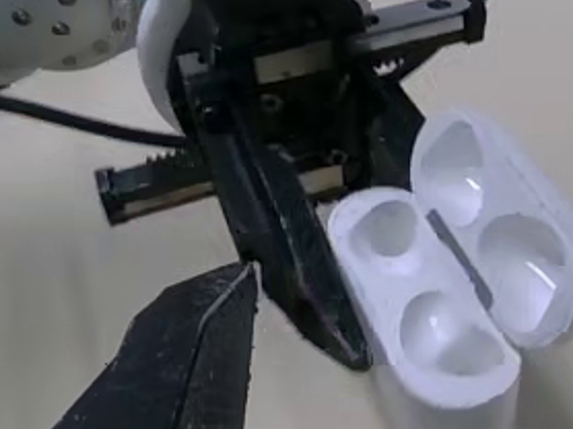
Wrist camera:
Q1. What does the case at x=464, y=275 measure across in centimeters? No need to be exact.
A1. 4

